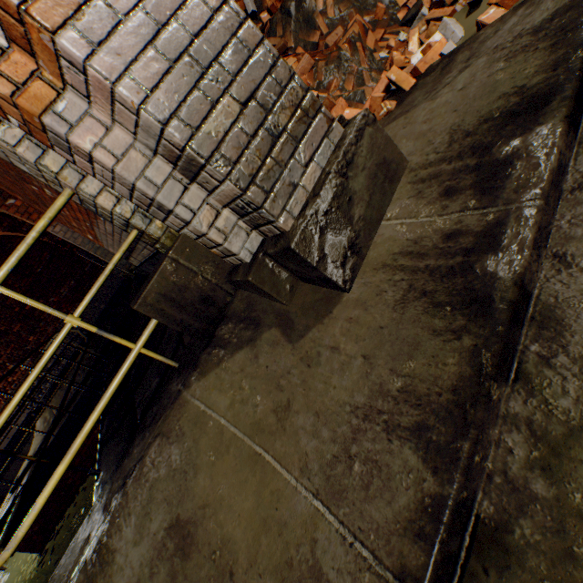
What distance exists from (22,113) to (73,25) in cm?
46

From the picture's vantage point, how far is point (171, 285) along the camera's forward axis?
1.64 metres

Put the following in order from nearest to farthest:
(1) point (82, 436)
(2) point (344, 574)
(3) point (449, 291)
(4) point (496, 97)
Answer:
(2) point (344, 574) < (3) point (449, 291) < (4) point (496, 97) < (1) point (82, 436)

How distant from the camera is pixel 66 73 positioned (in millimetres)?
1062

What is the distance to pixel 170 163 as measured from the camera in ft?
4.34

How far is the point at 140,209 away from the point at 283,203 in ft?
2.91

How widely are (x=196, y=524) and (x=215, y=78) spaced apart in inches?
74.4

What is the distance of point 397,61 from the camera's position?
9.49ft

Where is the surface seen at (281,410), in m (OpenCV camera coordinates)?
(-0.05, 0.54, 1.33)

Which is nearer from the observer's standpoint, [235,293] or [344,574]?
[344,574]

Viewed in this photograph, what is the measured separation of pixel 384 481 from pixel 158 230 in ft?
5.43

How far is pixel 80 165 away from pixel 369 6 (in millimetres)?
4106

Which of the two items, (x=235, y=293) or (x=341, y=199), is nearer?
(x=341, y=199)

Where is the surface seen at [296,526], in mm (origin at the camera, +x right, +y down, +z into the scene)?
(18, 833, 1031)

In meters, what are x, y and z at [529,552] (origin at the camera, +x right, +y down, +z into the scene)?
(0.58, 0.63, 0.70)

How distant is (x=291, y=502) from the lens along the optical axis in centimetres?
109

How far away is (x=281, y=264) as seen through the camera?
5.00ft

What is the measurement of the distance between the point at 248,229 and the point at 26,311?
1072cm

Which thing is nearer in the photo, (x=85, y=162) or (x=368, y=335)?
(x=368, y=335)

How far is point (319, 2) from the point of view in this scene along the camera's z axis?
142 inches

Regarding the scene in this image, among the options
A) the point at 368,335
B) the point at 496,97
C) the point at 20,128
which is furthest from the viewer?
the point at 496,97

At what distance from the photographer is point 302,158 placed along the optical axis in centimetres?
141

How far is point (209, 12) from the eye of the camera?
1167 millimetres
